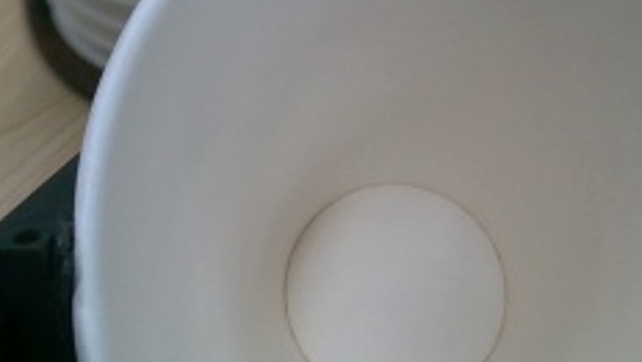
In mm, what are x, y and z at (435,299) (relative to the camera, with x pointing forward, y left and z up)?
(139, -27, -27)

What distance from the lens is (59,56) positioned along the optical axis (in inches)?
8.88

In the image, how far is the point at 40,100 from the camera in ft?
0.732

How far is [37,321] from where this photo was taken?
0.067 m

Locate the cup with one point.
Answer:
[394,158]

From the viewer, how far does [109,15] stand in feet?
0.619

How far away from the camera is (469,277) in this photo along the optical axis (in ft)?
0.449

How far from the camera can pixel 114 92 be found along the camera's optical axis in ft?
0.228

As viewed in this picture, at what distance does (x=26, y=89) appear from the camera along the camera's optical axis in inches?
8.82

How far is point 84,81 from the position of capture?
0.220 metres
